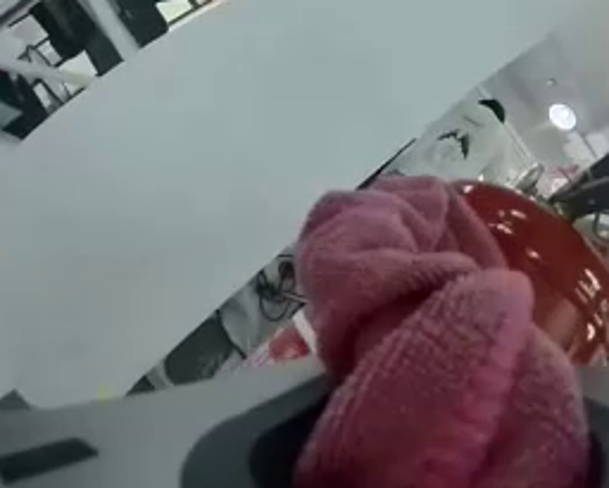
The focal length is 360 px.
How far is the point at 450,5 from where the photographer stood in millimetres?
442

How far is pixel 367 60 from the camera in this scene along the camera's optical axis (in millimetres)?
445

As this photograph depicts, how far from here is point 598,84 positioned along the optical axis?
4.00 meters

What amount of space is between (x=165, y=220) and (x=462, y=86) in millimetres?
431

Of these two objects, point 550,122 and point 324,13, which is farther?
point 550,122

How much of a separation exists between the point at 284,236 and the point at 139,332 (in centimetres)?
20.7

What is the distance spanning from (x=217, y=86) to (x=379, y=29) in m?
0.23

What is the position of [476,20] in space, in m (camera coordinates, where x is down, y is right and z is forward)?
(-0.349, 0.246, 0.442)

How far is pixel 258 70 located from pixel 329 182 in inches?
6.73

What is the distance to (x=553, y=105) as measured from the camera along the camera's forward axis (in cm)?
507.5

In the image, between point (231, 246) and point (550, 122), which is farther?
point (550, 122)

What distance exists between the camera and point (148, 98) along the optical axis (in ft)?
1.46

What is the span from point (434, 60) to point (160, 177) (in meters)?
0.39

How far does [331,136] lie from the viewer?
0.45 meters

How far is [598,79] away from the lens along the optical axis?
3950 millimetres

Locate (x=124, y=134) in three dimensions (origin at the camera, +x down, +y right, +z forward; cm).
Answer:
(-12.3, -22.6, 44.5)

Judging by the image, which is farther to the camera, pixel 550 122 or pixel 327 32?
pixel 550 122

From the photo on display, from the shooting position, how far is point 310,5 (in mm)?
443

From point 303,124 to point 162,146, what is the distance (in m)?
0.17

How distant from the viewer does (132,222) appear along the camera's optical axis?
448 millimetres

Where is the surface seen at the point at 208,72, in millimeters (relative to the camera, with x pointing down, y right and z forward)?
(-207, -132, 444)
